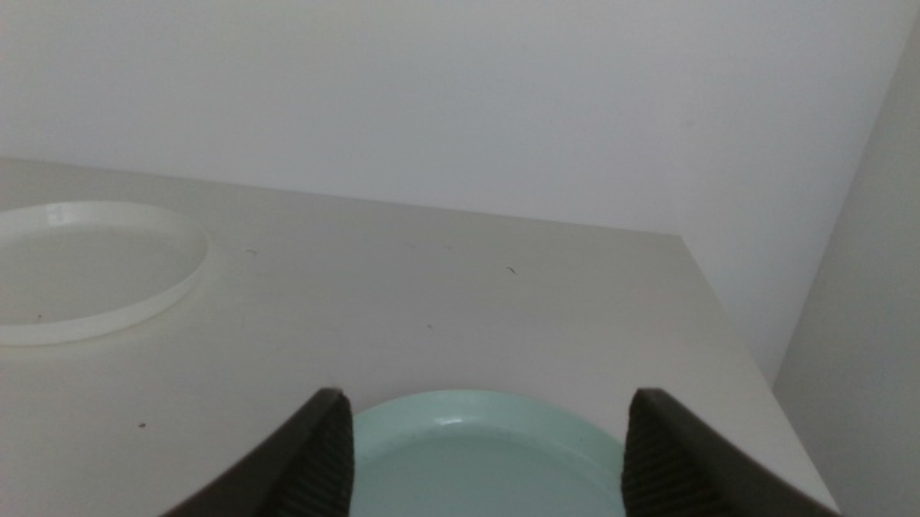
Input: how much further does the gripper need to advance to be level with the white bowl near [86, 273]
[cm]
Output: 33.5 centimeters
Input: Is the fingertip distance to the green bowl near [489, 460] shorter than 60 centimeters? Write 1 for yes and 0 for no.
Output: 1
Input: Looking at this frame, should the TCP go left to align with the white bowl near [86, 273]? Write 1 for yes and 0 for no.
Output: 1
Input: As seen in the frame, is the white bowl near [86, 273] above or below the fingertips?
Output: above
